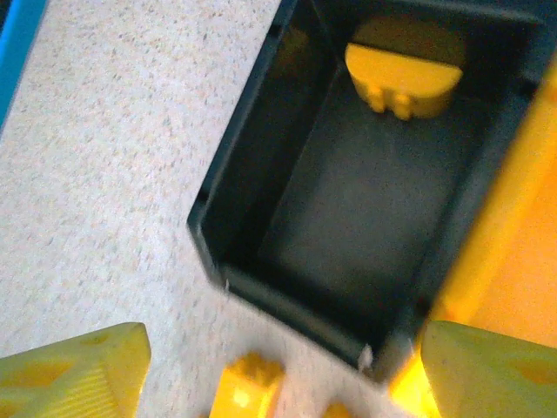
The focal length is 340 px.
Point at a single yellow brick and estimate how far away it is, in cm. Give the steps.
Location: (248, 387)
Edge pixels: (220, 381), (277, 398)
Size in pixels = √((277 - 220)² + (398 - 381)²) = 59 px
Actual size ≈ 3.8 cm
Distance = focal length × actual size / size in pixels = 340 × 3.8 / 59 = 21.9 cm
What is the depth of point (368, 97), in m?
0.207
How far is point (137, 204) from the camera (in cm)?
29.2
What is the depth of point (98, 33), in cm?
33.3
